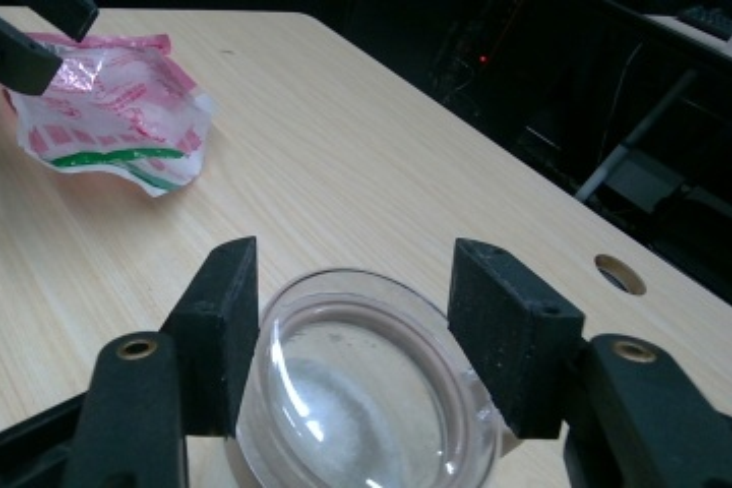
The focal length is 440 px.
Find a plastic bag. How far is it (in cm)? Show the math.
Location: (120, 114)
Edge pixels: (17, 114), (210, 114)
Apparent span = 210 - 17 = 193 px
Actual span ≈ 13.3 cm
Distance = focal length × actual span / apparent span = 440 × 13.3 / 193 = 30.3 cm
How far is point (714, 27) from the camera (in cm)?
104.5
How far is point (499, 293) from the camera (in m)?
0.08
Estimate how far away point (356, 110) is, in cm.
48.1
